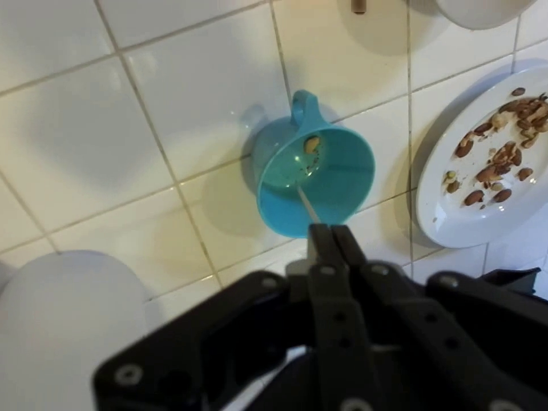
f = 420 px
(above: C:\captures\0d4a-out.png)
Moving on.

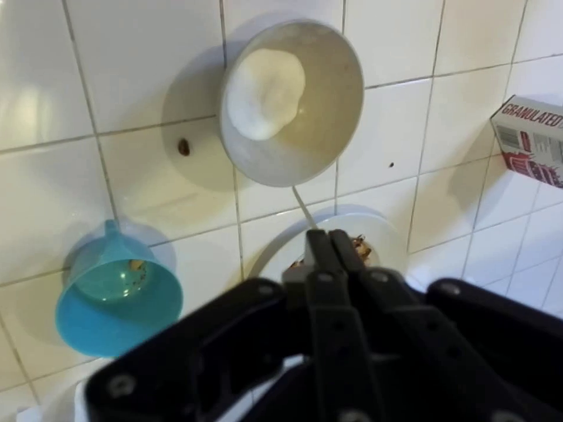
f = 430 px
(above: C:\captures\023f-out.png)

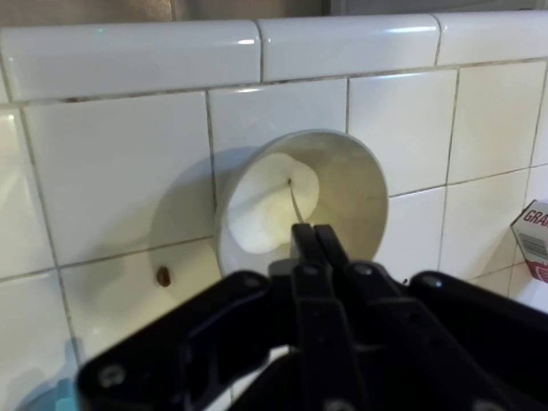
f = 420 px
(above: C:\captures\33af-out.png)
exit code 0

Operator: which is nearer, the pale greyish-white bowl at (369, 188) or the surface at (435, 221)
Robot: pale greyish-white bowl at (369, 188)
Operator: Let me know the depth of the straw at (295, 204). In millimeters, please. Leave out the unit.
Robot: 331
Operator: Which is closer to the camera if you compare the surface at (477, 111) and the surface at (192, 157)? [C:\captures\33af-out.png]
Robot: surface at (192, 157)
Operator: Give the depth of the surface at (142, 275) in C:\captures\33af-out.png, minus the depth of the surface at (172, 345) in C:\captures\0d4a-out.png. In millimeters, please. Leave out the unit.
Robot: 195
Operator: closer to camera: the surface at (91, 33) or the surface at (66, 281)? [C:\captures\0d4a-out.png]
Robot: surface at (91, 33)
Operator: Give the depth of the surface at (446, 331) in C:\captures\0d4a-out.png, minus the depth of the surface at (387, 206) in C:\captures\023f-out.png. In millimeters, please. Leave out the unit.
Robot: -411
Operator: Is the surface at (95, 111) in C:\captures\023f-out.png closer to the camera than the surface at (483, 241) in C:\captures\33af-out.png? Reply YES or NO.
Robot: YES
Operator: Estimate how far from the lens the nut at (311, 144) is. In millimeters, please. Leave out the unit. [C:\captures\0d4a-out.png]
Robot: 357
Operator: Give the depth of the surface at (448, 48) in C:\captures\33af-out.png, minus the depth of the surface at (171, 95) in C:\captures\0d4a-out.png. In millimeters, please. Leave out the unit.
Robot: 49
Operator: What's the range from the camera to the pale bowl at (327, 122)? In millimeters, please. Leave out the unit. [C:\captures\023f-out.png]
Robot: 373
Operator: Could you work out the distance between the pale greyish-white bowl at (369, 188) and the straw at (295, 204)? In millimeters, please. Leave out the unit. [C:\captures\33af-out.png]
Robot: 57
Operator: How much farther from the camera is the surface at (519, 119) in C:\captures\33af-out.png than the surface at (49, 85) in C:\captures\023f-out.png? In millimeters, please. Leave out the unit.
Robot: 121
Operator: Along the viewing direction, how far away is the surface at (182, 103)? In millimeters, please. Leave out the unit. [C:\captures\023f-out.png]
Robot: 345
